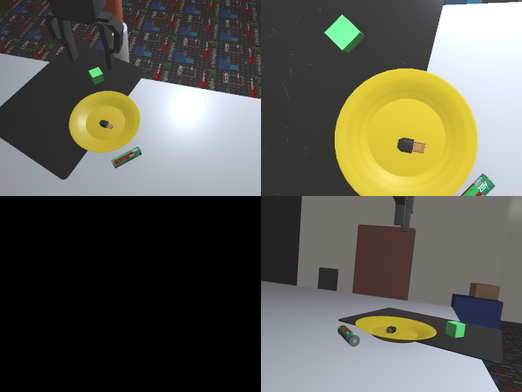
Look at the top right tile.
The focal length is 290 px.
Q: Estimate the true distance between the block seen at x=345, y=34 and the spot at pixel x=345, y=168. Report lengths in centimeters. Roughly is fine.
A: about 17 centimeters
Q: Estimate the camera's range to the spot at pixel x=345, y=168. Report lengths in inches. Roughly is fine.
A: about 15 inches
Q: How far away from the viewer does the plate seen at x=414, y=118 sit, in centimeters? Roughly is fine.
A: about 38 centimeters
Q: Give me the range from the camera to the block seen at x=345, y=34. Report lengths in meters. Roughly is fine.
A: about 0.36 meters
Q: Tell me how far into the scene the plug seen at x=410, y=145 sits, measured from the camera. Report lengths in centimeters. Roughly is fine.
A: about 37 centimeters
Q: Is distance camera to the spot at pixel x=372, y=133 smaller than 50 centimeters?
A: yep
